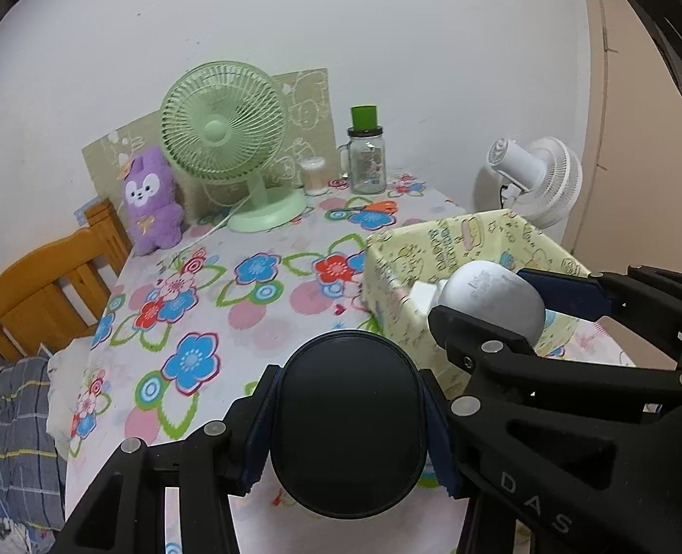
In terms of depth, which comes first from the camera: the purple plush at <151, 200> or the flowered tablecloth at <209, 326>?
That would be the flowered tablecloth.

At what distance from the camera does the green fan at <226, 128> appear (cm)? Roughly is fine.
The depth is 38 cm.

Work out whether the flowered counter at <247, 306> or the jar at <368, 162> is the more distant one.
Looks like the jar.

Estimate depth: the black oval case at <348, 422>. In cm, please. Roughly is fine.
The camera is 9 cm from the black oval case at <348, 422>.

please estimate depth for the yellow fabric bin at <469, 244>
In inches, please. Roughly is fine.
Its depth is about 13 in.

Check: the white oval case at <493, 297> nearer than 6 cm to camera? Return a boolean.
false

